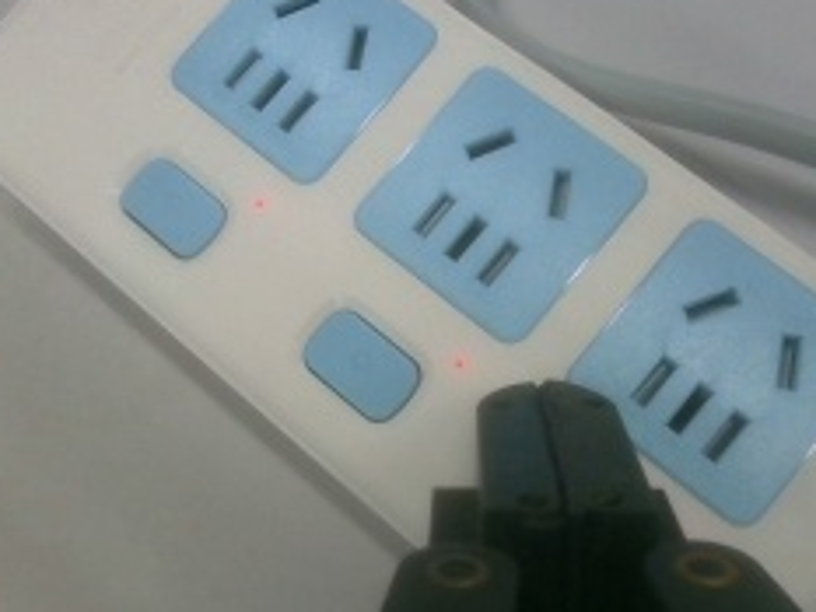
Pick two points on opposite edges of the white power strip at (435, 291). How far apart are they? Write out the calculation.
Actual size ≈ 7.0 cm
Edge pixels: (315, 460), (576, 97)
Size in the image = √((576 - 315)² + (460 - 97)²) = 447 px
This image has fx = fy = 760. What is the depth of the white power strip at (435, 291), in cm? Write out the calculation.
Depth = focal length × actual size / size in the image = 760 × 7.0 / 447 = 11.9 cm
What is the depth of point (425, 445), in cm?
11.3
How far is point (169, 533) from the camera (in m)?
0.145
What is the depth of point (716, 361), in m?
0.110
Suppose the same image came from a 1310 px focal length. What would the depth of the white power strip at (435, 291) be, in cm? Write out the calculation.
Depth = focal length × actual size / size in the image = 1310 × 7.0 / 447 = 20.5 cm
